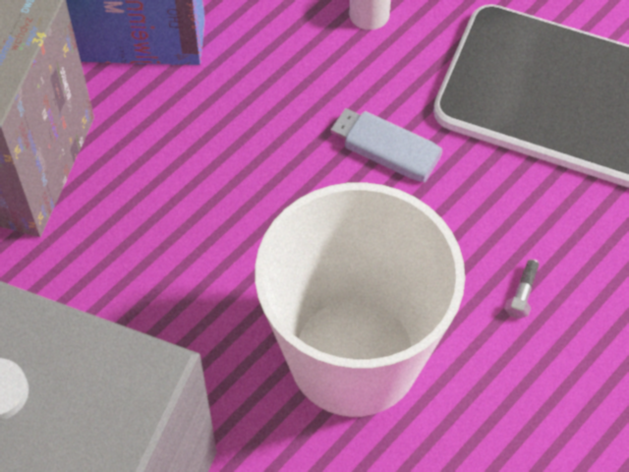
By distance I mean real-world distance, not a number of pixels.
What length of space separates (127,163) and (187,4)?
7.9cm

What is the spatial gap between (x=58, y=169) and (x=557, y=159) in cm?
23.0

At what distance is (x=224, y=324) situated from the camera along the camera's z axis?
585 millimetres

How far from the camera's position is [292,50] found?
65.9cm

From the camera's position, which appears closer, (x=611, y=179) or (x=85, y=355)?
(x=85, y=355)

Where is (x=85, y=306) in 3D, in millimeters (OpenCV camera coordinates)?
(-101, 31, 589)

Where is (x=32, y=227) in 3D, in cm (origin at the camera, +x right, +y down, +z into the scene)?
(-12.6, -0.4, 59.9)

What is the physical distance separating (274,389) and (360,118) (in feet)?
0.459

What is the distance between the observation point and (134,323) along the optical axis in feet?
1.919

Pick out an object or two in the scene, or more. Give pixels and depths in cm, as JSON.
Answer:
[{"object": "plug", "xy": [387, 144], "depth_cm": 62.1}]

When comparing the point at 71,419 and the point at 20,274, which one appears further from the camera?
the point at 20,274

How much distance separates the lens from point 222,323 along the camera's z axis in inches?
23.03

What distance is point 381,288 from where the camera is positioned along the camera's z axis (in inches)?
22.63

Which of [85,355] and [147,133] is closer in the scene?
[85,355]

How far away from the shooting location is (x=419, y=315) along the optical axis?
56.1cm

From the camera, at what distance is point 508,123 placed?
0.628 metres

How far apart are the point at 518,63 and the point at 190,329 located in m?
0.207

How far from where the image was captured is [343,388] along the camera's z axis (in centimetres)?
52.2
